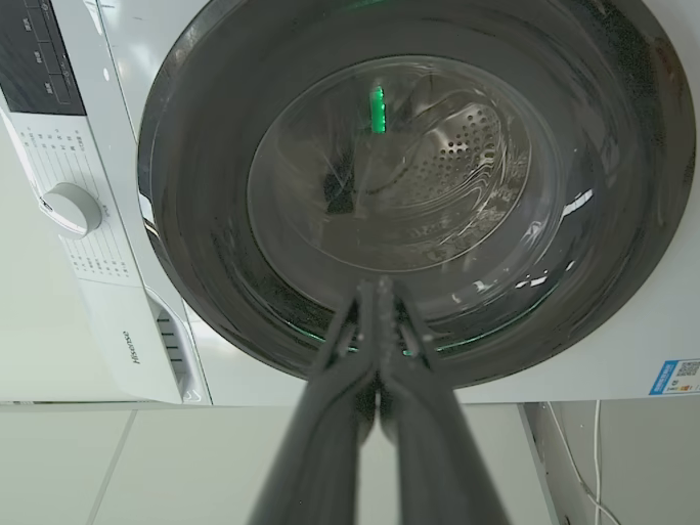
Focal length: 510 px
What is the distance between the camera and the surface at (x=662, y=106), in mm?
Depth: 400 millimetres.
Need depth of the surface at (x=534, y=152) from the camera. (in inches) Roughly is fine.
Close to 18 inches.
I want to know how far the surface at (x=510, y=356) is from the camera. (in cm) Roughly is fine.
Around 58 centimetres.
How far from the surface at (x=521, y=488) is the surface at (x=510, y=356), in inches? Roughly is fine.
roughly 42 inches
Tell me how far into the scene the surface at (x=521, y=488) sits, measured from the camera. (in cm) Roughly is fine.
About 143 centimetres.
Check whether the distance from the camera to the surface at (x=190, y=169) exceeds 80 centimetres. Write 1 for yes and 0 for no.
0
